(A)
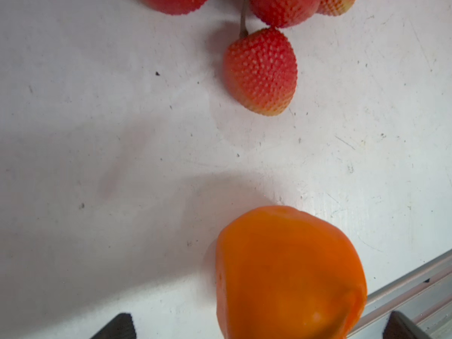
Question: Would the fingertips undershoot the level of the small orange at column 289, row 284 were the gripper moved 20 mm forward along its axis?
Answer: no

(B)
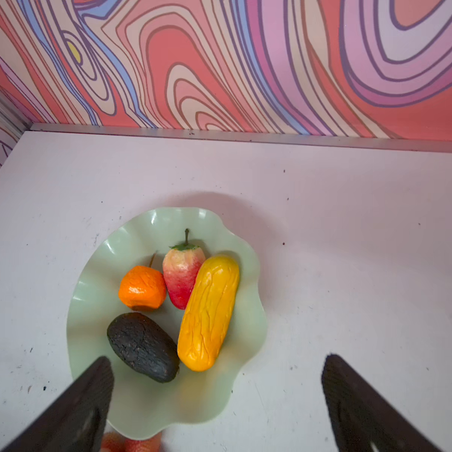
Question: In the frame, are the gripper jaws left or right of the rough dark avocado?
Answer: right

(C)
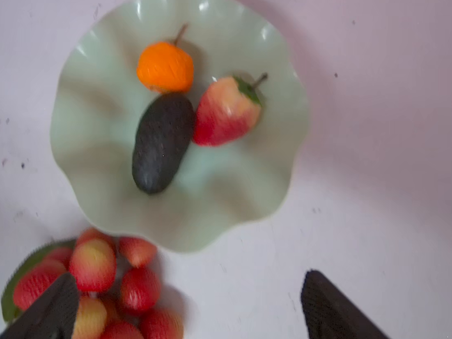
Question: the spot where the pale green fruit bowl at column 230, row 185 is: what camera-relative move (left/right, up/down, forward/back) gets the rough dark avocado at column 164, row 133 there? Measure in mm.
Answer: 61 to the right, 45 down, 11 forward

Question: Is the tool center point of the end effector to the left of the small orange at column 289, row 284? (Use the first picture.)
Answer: yes

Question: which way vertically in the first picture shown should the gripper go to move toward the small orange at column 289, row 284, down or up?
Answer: up

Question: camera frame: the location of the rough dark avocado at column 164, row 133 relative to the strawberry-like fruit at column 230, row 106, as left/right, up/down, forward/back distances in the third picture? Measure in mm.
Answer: 59 to the left, 23 down, 1 forward

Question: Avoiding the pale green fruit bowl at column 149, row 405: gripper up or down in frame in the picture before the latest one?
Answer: up

